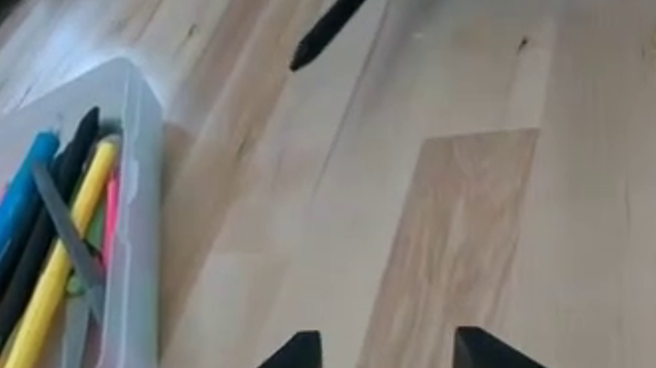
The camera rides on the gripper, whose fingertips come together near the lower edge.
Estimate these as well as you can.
the depth at the box seen at (32, 285)?
29.8 cm

On which side, left or right, of the fingers is the box seen at (32, 285)?
Left

